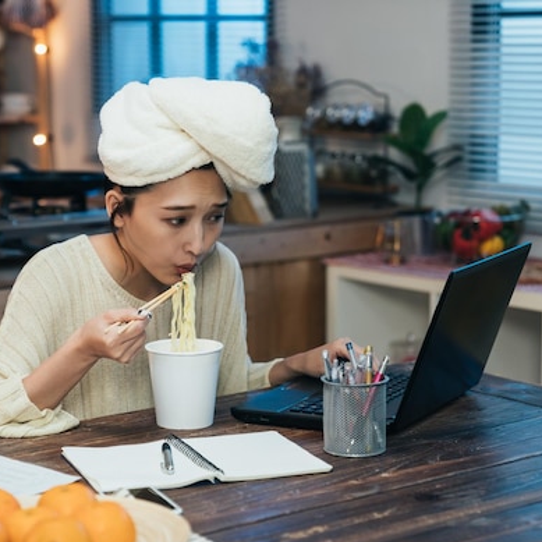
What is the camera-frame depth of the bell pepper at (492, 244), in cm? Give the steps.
Edges: (479, 251), (504, 240)
Real size across the line of sight ≈ 8.0 cm
Apparent size = √((504 - 479)² + (251 - 240)²) = 27 px
Focal length ≈ 1290 px
Depth = focal length · real size / apparent size = 1290 · 8.0 / 27 = 382.2 cm
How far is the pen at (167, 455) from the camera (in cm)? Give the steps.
Edges: (164, 442), (169, 473)
Real size across the line of sight ≈ 4.4 cm
Apparent size = √((169 - 164)² + (473 - 442)²) = 31 px
Depth = focal length · real size / apparent size = 1290 · 4.4 / 31 = 183.1 cm
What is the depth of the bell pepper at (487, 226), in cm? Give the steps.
Edges: (479, 208), (489, 237)
Real size across the line of sight ≈ 9.0 cm
Apparent size = √((489 - 479)² + (237 - 208)²) = 31 px
Depth = focal length · real size / apparent size = 1290 · 9.0 / 31 = 374.5 cm
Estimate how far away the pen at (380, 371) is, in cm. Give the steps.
Edges: (387, 355), (376, 383)
Real size across the line of sight ≈ 4.3 cm
Apparent size = √((387 - 376)² + (383 - 355)²) = 30 px
Depth = focal length · real size / apparent size = 1290 · 4.3 / 30 = 184.9 cm
